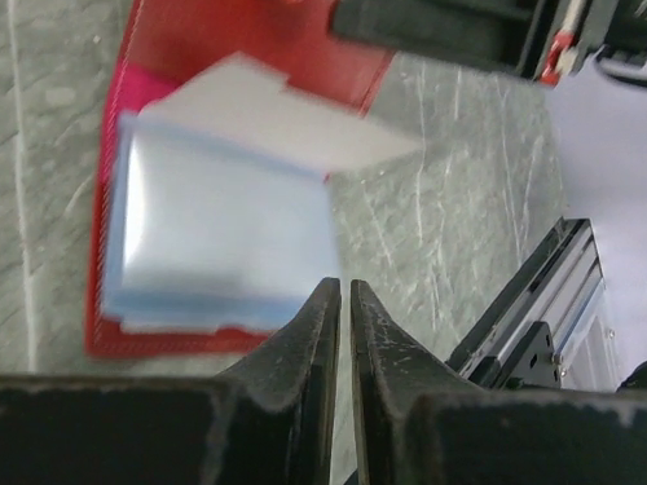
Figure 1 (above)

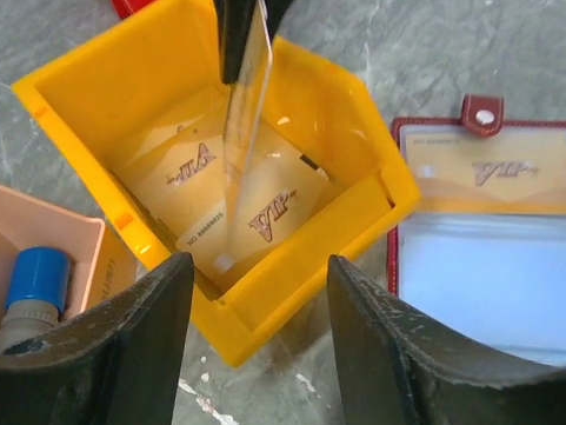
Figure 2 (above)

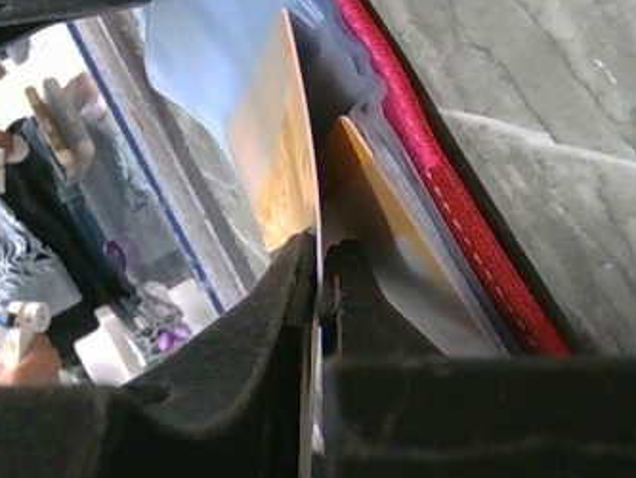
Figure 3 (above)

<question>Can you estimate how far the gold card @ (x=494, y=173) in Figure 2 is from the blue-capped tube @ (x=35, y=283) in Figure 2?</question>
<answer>Somewhere around 24.5 centimeters.</answer>
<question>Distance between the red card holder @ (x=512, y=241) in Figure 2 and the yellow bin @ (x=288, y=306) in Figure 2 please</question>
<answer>Approximately 11.6 centimeters.</answer>
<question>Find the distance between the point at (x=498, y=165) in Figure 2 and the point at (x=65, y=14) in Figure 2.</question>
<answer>Best guess: 39.2 centimeters.</answer>
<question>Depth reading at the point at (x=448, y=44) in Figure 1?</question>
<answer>Estimated at 20.5 centimeters.</answer>
